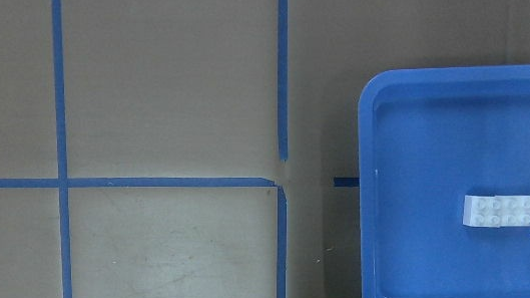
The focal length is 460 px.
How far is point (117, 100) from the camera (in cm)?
50.2
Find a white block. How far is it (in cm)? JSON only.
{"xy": [486, 211], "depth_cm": 48.9}
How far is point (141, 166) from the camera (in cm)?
50.8
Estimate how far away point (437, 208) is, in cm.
50.9
